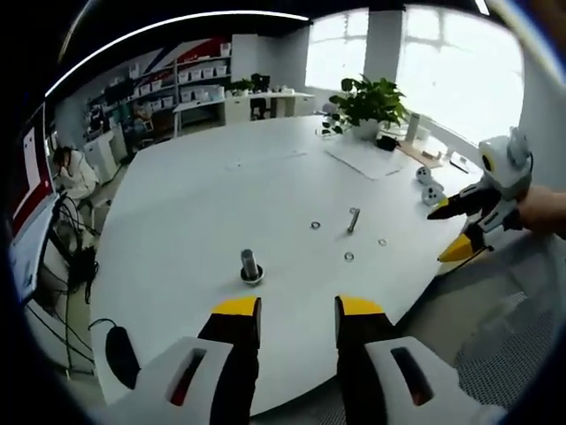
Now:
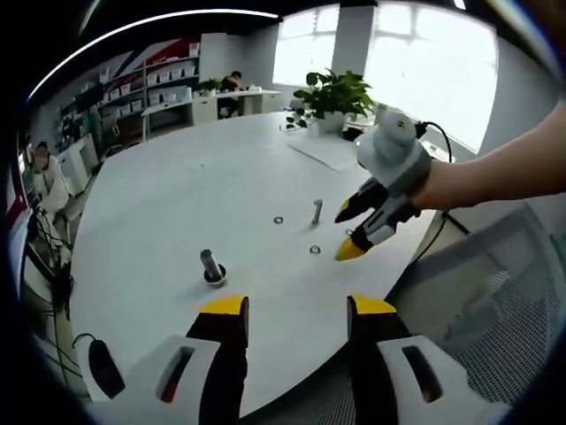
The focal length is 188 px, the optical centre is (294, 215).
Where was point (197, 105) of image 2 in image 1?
[230, 105]
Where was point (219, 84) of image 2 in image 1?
[252, 85]
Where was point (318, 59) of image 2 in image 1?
[350, 63]
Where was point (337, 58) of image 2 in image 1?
[369, 64]
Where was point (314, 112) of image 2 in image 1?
[349, 119]
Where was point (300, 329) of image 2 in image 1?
[328, 333]
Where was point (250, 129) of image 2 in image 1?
[285, 132]
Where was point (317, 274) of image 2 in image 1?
[348, 281]
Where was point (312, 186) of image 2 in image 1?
[347, 194]
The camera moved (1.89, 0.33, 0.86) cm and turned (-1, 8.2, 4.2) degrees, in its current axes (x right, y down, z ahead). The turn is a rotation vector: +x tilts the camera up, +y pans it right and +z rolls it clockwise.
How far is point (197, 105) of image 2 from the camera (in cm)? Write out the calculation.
Same point in image 1: (230, 105)
Lens distortion: too large to triangulate
Depth: about 225.2 cm
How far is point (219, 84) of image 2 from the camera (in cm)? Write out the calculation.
Same point in image 1: (252, 85)
Lens distortion: too large to triangulate
Depth: about 257.7 cm
